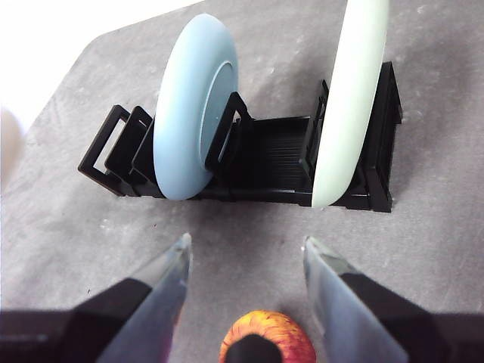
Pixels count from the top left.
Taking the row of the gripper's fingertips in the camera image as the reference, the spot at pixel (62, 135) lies above it.
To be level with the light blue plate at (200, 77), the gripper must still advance 197 mm.
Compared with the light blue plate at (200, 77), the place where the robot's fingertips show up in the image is lower.
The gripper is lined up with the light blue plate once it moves 41 mm left and 48 mm up.
